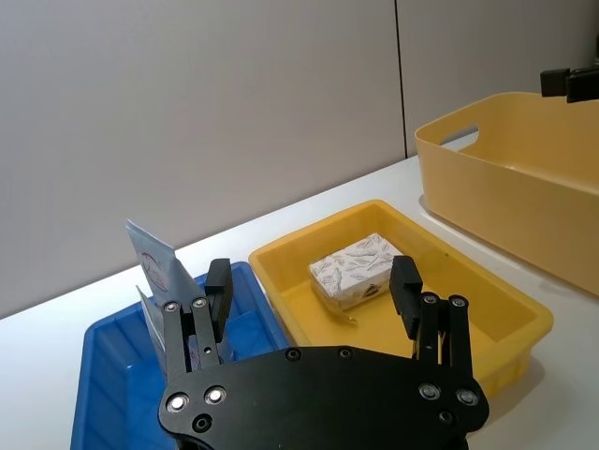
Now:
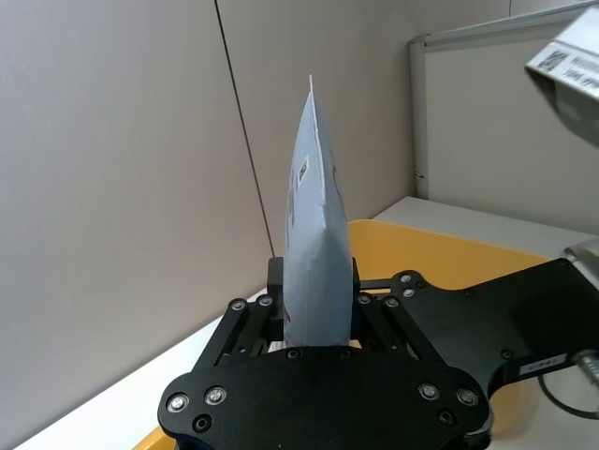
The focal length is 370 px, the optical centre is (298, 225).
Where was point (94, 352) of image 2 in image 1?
[238, 187]
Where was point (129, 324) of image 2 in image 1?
[267, 170]
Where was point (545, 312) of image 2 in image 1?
out of view
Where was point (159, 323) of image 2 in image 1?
[291, 176]
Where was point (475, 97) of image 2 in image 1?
out of view
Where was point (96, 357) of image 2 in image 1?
[240, 192]
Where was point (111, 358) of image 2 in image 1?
[251, 196]
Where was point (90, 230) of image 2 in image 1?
[243, 73]
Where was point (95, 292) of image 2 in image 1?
[243, 133]
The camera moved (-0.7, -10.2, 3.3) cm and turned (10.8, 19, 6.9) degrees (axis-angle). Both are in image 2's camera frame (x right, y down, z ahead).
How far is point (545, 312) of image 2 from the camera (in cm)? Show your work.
In image 1: out of view, so can't triangulate
Depth ≈ 16.8 cm
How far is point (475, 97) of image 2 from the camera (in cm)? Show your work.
In image 1: out of view, so can't triangulate
Depth ≈ 76.1 cm
